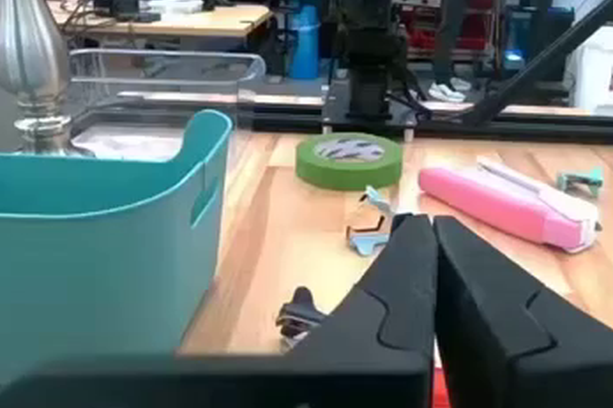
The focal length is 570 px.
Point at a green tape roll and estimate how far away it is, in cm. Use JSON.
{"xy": [348, 161], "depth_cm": 61.3}
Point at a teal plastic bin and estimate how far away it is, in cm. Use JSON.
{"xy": [27, 258], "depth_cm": 26.4}
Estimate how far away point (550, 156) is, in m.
0.73
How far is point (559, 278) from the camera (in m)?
0.46
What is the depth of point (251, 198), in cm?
56.8
